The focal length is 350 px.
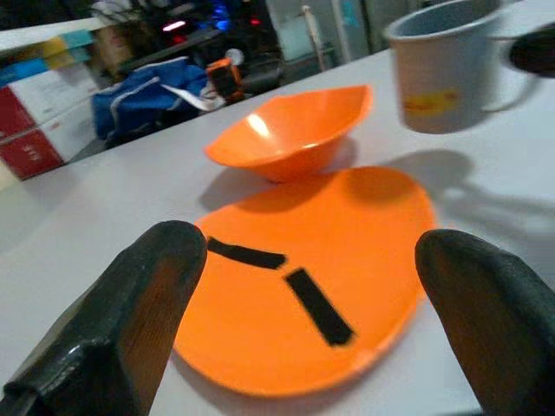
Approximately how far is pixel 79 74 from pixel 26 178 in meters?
0.321

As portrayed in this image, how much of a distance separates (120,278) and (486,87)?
270 millimetres

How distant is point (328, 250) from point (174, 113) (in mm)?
688

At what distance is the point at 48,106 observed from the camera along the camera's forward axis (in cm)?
84.2

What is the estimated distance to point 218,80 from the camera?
0.815 metres

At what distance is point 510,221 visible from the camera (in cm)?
23.5

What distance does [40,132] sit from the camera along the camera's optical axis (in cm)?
80.9

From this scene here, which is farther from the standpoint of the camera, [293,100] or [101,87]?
[101,87]

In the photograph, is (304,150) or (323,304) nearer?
(323,304)

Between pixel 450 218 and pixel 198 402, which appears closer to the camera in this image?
pixel 198 402

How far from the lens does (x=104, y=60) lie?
1.080 metres

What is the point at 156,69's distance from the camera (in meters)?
0.826

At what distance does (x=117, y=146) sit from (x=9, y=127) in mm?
229

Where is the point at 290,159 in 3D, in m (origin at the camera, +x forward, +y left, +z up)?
(0.323, -0.008, 0.046)

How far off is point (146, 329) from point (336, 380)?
133 mm

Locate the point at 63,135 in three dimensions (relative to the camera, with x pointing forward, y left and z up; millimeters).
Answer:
(862, 533, 181)

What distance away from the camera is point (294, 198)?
34.2 cm

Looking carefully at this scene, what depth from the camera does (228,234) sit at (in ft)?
1.064

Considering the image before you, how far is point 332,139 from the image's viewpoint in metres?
0.317

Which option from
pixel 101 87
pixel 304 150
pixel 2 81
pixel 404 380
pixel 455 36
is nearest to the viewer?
pixel 404 380

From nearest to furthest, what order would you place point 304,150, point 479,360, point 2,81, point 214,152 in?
point 479,360 < point 304,150 < point 214,152 < point 2,81

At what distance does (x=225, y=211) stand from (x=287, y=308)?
0.149 m

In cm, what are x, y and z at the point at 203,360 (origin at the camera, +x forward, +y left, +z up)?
(21.0, 4.6, -9.1)
